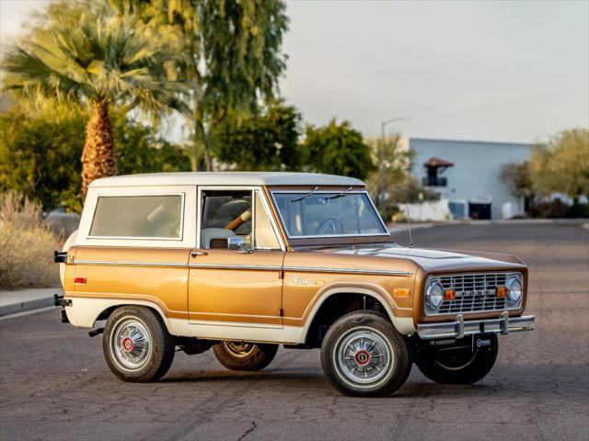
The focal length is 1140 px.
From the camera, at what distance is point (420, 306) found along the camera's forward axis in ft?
31.8

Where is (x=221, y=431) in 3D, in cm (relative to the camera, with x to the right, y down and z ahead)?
(-56, 162, 876)

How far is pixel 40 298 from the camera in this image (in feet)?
68.1

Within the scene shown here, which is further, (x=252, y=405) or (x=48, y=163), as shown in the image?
(x=48, y=163)

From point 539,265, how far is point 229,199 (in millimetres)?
22774

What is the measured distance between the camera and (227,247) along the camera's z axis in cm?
1084

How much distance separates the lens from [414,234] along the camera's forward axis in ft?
204

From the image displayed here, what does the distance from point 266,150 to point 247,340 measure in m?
49.0

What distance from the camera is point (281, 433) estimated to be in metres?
8.66

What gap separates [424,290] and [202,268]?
232cm

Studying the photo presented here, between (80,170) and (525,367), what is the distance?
30.9 m

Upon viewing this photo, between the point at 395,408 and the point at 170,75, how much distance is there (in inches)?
1575

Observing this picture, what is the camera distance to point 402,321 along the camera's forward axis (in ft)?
32.1

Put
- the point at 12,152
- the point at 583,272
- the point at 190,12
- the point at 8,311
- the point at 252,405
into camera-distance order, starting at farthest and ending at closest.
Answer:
the point at 190,12, the point at 12,152, the point at 583,272, the point at 8,311, the point at 252,405

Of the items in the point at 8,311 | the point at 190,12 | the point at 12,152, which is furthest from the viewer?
the point at 190,12

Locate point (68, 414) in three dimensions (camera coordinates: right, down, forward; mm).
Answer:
(-1904, 1641, 9602)

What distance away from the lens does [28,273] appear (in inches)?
918

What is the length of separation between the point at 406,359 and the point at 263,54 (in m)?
43.0

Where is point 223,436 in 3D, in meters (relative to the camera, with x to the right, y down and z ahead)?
(-0.53, 1.62, 8.53)

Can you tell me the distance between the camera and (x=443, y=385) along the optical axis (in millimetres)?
11094

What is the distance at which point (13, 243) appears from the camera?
23031mm

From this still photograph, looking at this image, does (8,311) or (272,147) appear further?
(272,147)

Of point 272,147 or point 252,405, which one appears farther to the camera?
point 272,147
